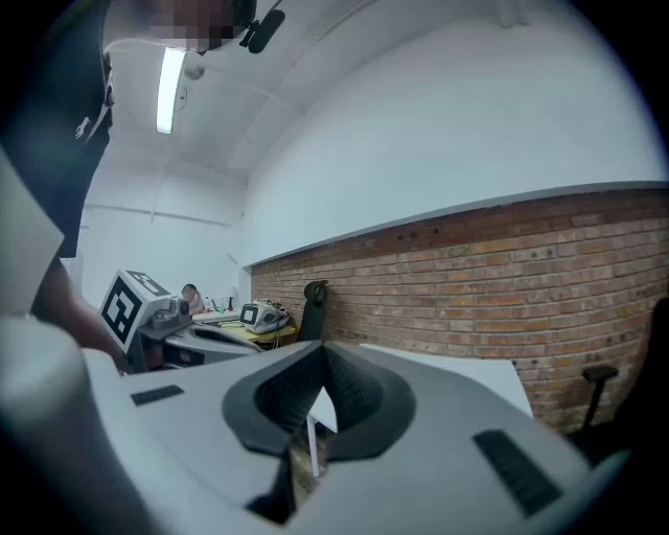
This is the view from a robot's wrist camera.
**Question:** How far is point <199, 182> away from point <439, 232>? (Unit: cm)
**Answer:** roughly 311.1 centimeters

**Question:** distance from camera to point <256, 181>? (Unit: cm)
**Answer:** roughly 210.4 centimeters

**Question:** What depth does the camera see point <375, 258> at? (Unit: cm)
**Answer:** roughly 92.1 centimeters

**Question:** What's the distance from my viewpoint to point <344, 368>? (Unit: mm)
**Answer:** roughly 84 millimeters

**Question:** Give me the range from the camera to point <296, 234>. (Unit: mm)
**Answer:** roughly 1253 millimeters

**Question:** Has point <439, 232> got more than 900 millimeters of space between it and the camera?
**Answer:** no

